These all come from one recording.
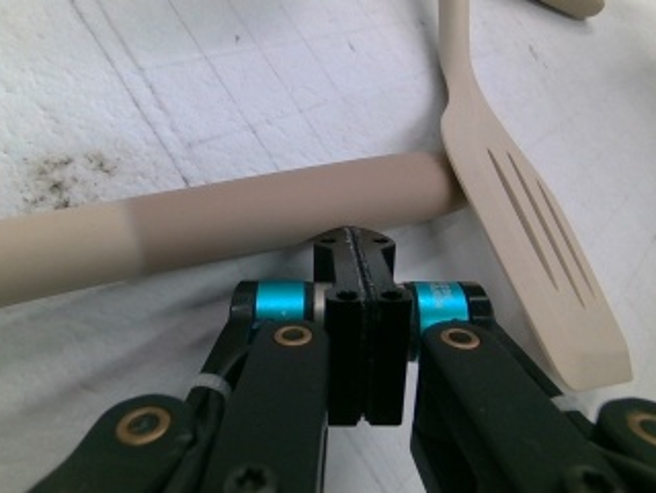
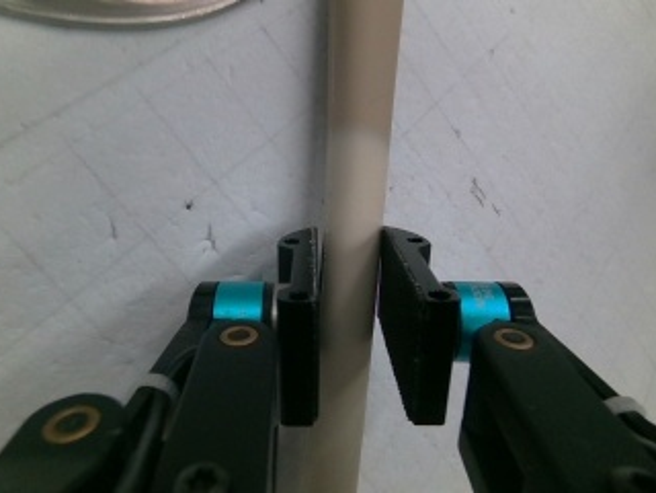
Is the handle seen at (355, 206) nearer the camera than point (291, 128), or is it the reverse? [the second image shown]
the handle seen at (355, 206)
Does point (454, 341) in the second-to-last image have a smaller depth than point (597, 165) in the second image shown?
yes
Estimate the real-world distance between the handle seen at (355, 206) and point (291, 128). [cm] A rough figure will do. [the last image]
3 cm
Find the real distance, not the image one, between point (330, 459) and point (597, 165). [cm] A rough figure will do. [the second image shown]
17 cm
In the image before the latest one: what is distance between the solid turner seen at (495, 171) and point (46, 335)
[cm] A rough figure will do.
13 cm
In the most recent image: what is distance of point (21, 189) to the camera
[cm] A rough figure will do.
8 cm
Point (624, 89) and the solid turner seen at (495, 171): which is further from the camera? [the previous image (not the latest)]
point (624, 89)
